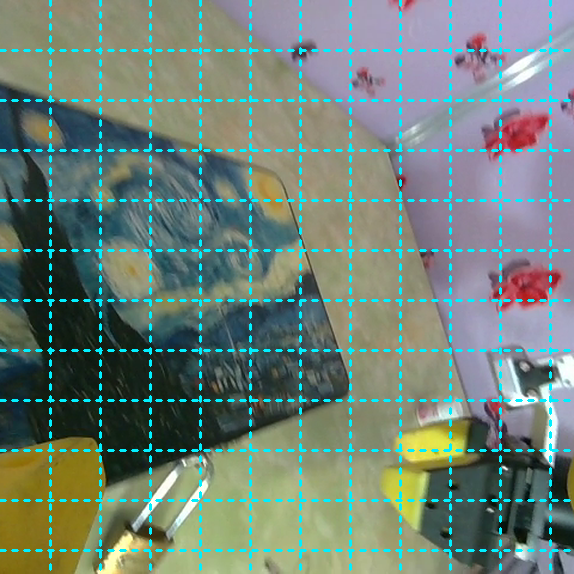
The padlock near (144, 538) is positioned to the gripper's left.
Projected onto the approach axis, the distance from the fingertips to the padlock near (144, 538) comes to 7.3 cm.
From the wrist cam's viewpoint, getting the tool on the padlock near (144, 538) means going down.
